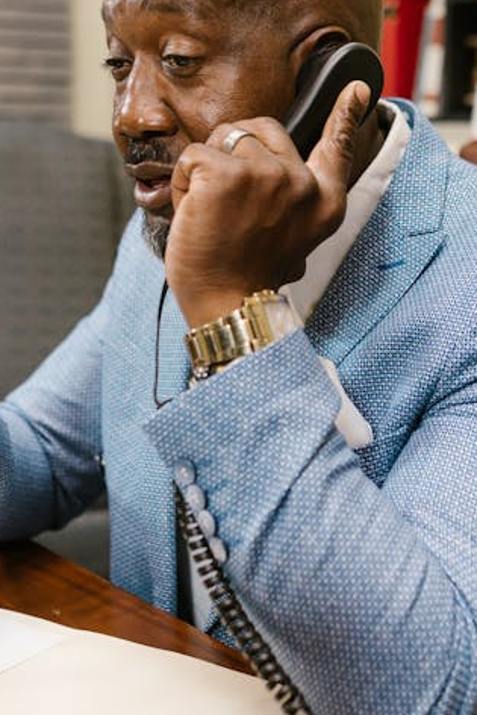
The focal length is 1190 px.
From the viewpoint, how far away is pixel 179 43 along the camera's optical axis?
97 centimetres

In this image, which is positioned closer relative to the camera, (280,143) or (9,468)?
(280,143)

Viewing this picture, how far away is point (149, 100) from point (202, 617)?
47 cm

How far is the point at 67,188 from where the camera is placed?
3.01 meters

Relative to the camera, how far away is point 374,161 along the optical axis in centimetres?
107

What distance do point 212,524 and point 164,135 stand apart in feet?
1.19

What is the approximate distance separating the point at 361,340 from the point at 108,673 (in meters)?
0.34

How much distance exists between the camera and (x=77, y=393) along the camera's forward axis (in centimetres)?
139

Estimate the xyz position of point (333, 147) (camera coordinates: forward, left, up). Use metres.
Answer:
(0.90, -0.07, 0.16)

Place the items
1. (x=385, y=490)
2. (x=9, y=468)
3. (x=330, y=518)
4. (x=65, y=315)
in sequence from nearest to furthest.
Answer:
(x=330, y=518)
(x=385, y=490)
(x=9, y=468)
(x=65, y=315)

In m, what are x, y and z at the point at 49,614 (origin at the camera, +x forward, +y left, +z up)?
(1.03, 0.16, -0.22)

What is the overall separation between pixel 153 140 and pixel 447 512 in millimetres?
395

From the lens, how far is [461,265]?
3.30 feet

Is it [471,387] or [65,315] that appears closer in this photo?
[471,387]

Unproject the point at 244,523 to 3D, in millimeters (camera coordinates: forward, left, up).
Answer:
(763, -4, -104)

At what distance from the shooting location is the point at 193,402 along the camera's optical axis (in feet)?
2.54

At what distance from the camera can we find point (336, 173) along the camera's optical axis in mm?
890

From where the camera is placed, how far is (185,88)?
3.22 feet

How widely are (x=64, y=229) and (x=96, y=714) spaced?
7.46 ft

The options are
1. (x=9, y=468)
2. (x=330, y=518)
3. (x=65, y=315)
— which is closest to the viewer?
(x=330, y=518)

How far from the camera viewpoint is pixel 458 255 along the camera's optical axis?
1017 millimetres

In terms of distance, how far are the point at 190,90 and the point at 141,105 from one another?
0.04 meters

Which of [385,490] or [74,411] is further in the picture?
[74,411]
